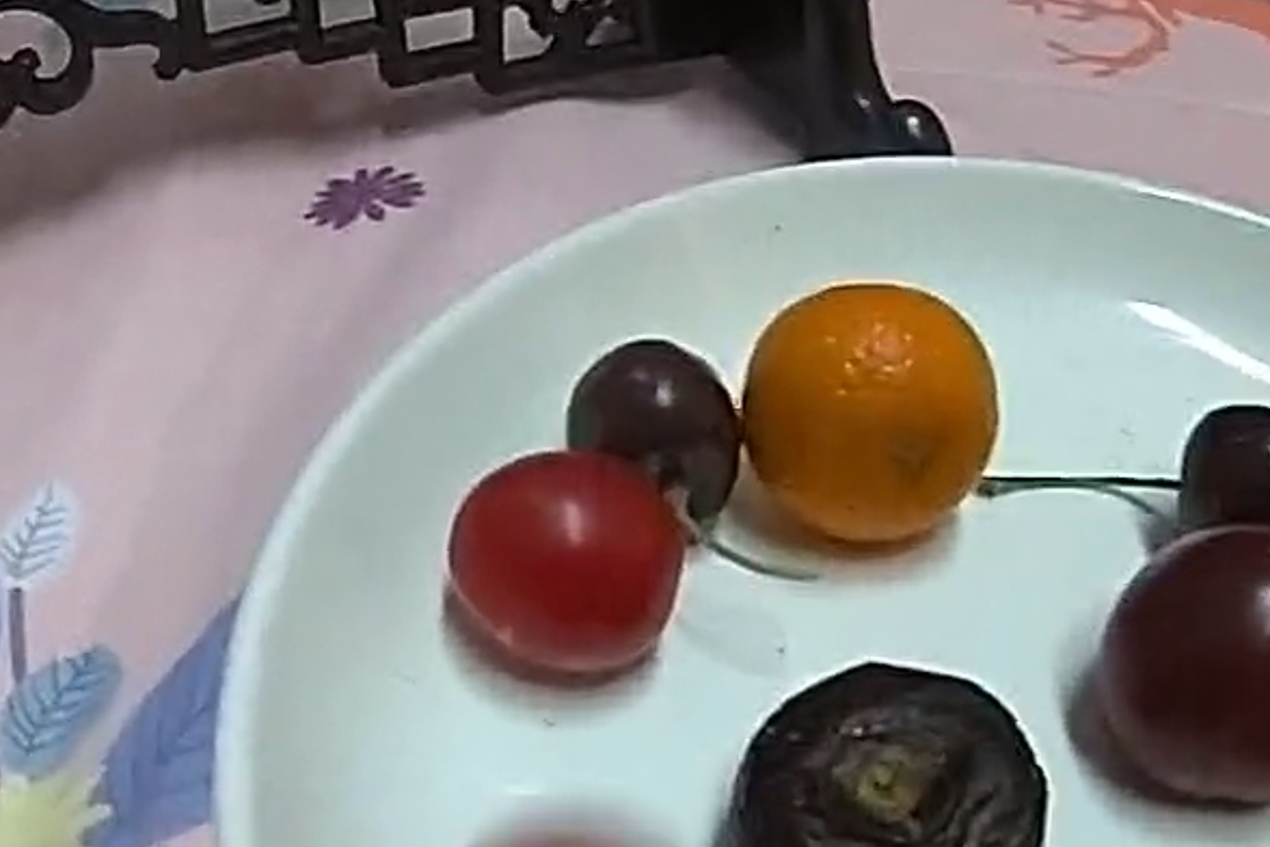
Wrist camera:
[request] Which way, right or left in the camera's view, would the red round fruit at column 1225, row 653 move if kicked on the side turned away from the red tomato at column 566, row 547?
[reply] left
[request] Which side of the red tomato at column 566, row 547 would I tap, left or right as seen in the image, to move it closer to the red round fruit at column 1225, row 653?
[reply] left
